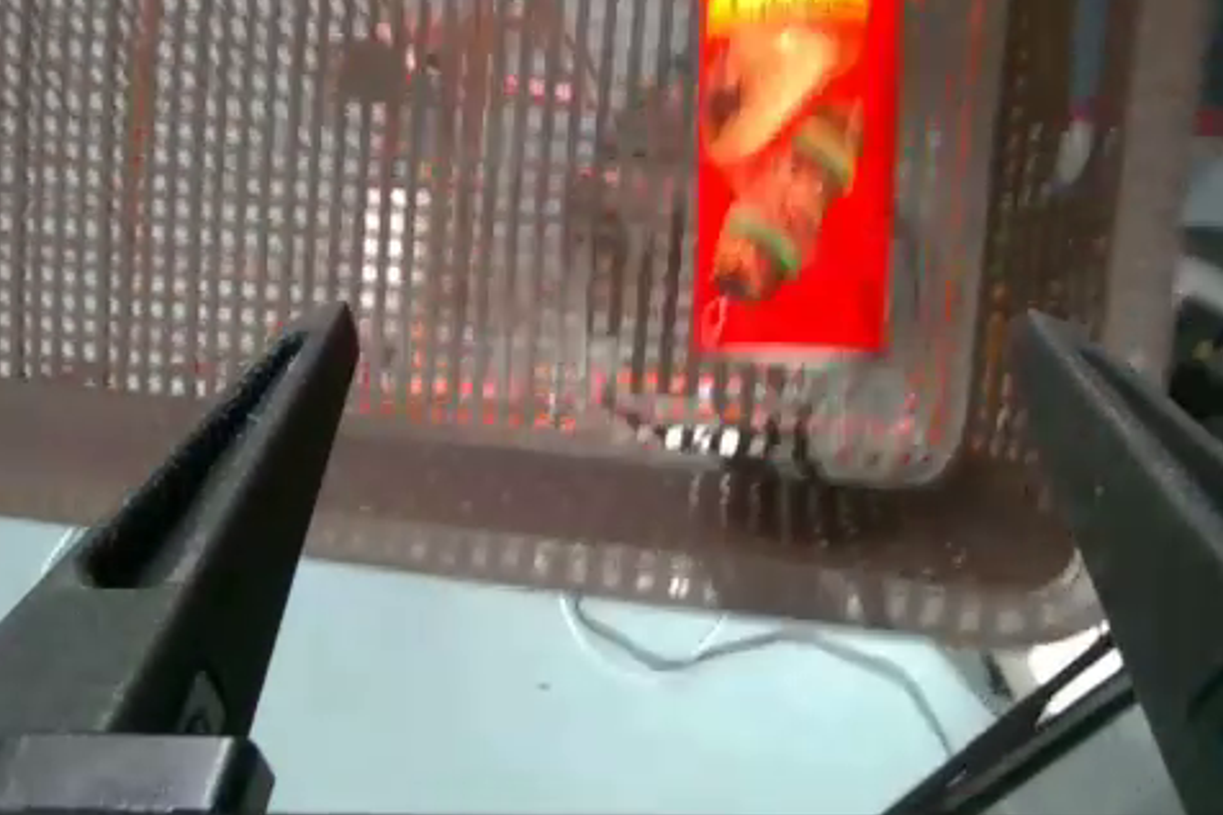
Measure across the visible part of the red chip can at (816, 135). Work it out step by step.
Physical span ~ 6.1 cm
Opposite edges: (700, 132), (893, 138)
Apparent span = sqrt((893 - 700)**2 + (138 - 132)**2) = 193 px
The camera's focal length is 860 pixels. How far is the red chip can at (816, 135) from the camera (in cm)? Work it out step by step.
Distance = focal length * physical span / apparent span = 860 * 6.1 / 193 = 27.2 cm
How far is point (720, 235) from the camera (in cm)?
27.9
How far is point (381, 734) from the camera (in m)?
1.175
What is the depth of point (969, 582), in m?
0.255
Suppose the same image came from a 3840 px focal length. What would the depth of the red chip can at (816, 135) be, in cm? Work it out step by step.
Distance = focal length * physical span / apparent span = 3840 * 6.1 / 193 = 121.4 cm
